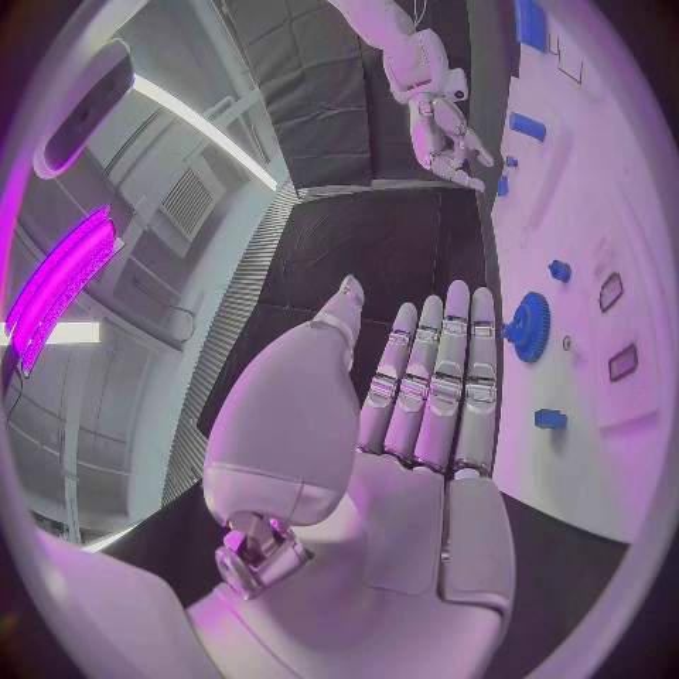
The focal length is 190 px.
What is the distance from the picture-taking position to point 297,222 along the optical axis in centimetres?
131.2

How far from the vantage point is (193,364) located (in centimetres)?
130.6

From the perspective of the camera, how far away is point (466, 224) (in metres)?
0.789

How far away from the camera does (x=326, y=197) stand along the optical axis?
1270mm

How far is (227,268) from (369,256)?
54.26 inches

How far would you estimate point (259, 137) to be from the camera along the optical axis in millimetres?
1867

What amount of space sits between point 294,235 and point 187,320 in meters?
1.315

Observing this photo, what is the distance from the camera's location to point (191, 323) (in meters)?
1.505

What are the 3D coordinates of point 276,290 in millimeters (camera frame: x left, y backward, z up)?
(435, -1194, 265)

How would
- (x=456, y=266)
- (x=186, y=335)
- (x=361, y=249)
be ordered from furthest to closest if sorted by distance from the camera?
1. (x=186, y=335)
2. (x=361, y=249)
3. (x=456, y=266)

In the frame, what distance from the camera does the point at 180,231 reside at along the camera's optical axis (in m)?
1.492

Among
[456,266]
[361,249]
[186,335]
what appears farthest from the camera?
[186,335]

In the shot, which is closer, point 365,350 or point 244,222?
point 365,350

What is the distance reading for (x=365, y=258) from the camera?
3.195 feet

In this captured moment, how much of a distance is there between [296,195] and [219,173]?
1311 mm

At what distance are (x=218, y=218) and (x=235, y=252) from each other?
2.784 ft

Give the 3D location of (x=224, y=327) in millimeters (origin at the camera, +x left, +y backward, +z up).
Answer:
(902, -1293, 84)

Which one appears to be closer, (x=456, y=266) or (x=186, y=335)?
(x=456, y=266)

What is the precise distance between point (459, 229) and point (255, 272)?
4.505ft

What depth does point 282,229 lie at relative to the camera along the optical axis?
4.522 feet

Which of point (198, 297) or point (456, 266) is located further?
point (198, 297)

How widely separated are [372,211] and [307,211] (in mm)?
535

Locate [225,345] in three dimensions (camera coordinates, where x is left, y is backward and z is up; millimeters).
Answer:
(839, -1222, -26)
